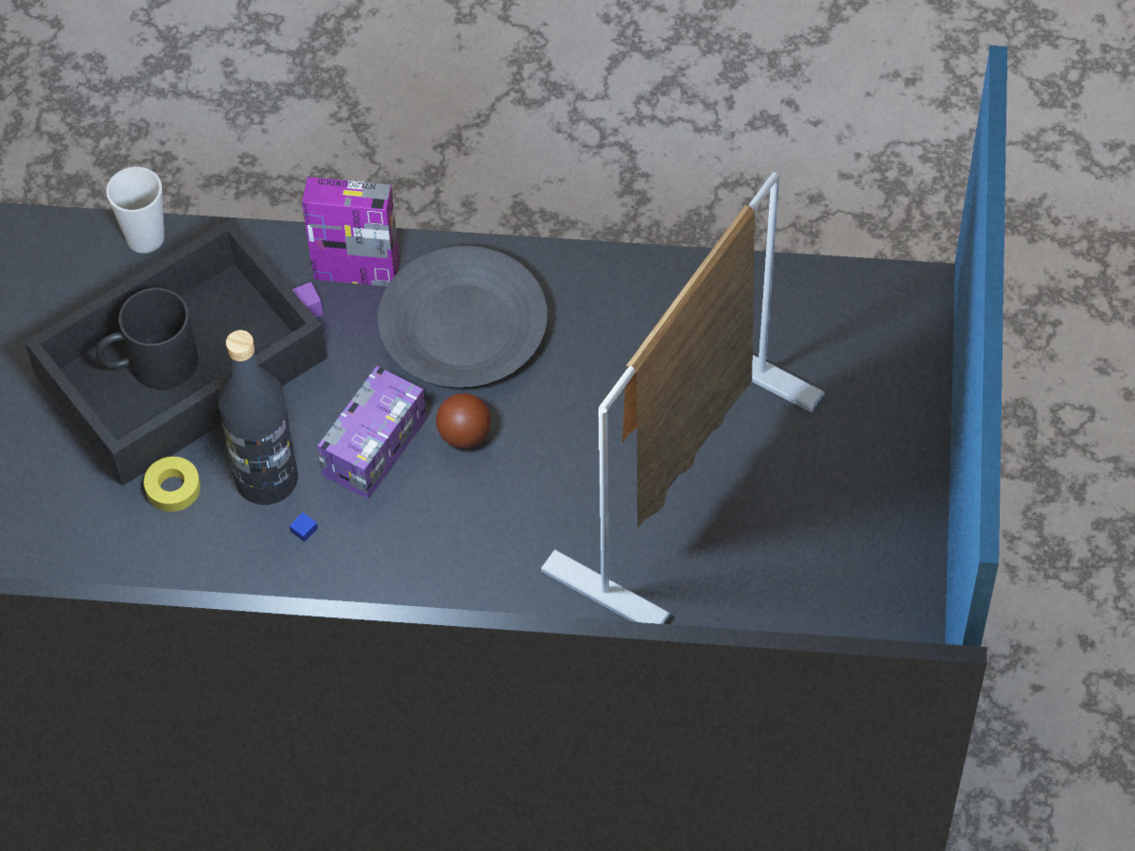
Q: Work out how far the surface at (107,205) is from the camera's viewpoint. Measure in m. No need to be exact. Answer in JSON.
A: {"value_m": 4.9}
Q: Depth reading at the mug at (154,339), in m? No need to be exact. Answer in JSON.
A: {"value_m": 3.8}
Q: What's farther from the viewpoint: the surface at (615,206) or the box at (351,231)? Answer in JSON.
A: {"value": "surface at (615,206)"}
